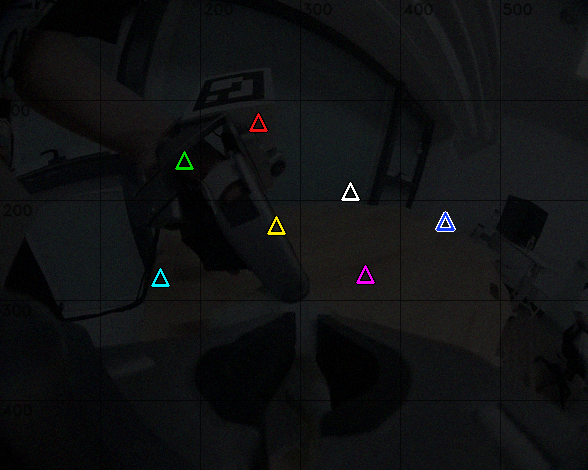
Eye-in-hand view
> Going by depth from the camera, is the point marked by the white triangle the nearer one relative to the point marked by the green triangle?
nope
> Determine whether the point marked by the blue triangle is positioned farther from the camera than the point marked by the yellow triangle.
yep
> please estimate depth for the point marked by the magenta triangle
approximately 291 millimeters
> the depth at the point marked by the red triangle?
approximately 105 millimeters
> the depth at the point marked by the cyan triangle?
approximately 214 millimeters
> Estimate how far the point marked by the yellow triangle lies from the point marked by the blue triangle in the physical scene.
approximately 2335 millimeters
